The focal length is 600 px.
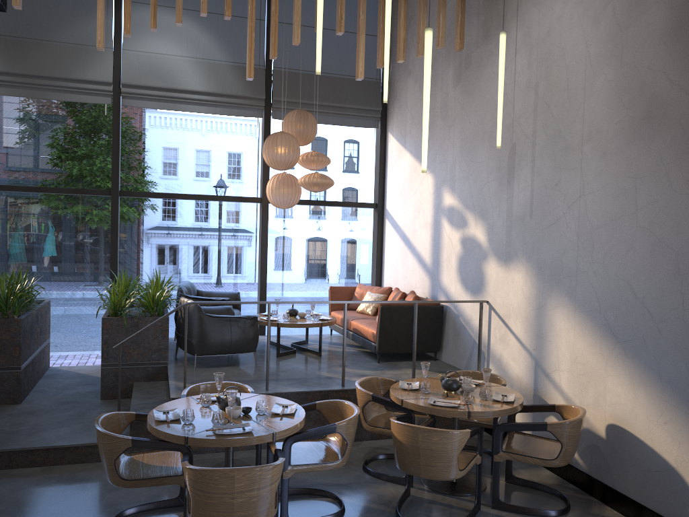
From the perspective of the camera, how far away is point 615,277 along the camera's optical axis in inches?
182

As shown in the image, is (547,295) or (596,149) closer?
(596,149)

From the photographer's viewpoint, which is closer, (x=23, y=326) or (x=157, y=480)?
(x=157, y=480)

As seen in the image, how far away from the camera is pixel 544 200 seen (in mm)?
5496

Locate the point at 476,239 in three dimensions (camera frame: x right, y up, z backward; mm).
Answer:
(1470, 213, -6633)

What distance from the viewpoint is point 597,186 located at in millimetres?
4831

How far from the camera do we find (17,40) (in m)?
7.71

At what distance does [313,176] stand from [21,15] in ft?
14.3

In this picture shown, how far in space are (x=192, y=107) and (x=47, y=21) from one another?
2.08 m

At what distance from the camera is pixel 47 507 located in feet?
14.2

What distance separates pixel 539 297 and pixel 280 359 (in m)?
3.16

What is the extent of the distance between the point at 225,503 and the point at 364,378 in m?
2.31

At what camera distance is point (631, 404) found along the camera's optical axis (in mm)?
4453

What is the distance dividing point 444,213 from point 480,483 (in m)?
3.67

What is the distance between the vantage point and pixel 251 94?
8591mm

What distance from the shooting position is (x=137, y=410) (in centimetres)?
556

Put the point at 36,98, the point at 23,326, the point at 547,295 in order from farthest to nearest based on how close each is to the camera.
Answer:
1. the point at 36,98
2. the point at 23,326
3. the point at 547,295

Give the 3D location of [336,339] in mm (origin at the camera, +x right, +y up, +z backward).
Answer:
(-122, -1178, -8669)

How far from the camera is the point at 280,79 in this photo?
8.76 meters

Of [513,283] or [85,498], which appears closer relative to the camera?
[85,498]

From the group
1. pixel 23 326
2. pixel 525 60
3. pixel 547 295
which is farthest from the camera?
pixel 23 326

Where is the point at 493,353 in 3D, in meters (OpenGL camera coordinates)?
(1.56, -1.00, -6.26)

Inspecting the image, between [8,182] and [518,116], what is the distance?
22.4 m
